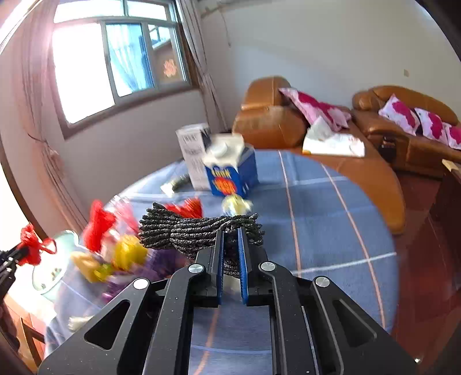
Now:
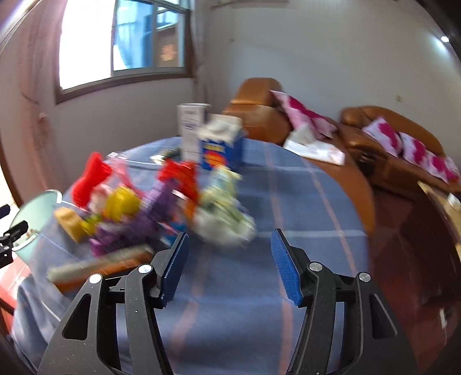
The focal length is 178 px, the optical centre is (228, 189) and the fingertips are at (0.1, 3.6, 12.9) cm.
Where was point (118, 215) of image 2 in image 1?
[127, 266]
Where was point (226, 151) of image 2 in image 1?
[232, 177]
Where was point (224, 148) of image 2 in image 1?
[229, 173]
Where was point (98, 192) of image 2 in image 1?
[107, 239]
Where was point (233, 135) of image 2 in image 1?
[237, 158]
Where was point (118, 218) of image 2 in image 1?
[127, 269]
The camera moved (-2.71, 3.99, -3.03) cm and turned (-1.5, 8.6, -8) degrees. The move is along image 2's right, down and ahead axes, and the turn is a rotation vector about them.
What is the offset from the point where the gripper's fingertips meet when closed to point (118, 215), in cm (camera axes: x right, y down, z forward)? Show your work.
Match in image 1: (127, 266)
Lens distortion: too large to triangulate
Depth by eye ≈ 19.3 cm
Right of the camera ≈ -13.8 cm
Down from the camera ≈ 3.3 cm
Offset = (right, down, depth) - fingertips = (-13.8, 3.3, 19.3) - (0.1, 3.6, 12.9) = (-13.9, -0.3, 6.4) cm
Would the fingertips close on that exact spot? no
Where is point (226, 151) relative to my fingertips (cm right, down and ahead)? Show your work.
Match in image 1: (232, 177)
Lens distortion: small
Corrected for the turn = (232, 177) rotated by (1.5, -8.6, 8) degrees = (207, 171)
Disparity in y = 171 - 151 = 20 px
Pixels from centre = 171 - 189 = -18 px
Depth = (focal length * move down - pixels from centre * move ahead) / disparity = (178 * 3.99 - (-18) * (-3.03)) / 20 = (710.22 - 54.54) / 20 = 655.68 / 20 = 32.8 cm
Right of the camera = (x - centre x) * depth / focal length = (226 - 228) * 32.8 / 178 = -0.4 cm
Down from the camera = (y - centre y) * depth / focal length = (151 - 189) * 32.8 / 178 = -7.0 cm
Offset = (right, down, depth) - fingertips = (-0.4, -7.0, 32.8) - (0.1, 3.6, 12.9) = (-0.5, -10.6, 19.9) cm
Would the fingertips close on that exact spot? no
